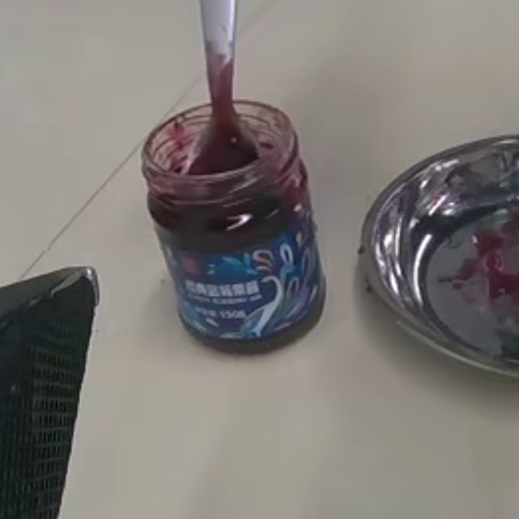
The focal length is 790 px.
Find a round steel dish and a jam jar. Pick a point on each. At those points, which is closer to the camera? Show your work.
Round steel dish: at (508, 243), depth ≈ 31.8 cm
Jam jar: at (233, 229), depth ≈ 25.6 cm
Depths: 25.6 < 31.8
Answer: jam jar
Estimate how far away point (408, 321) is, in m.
0.267
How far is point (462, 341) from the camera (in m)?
0.281
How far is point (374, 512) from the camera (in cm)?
23.5
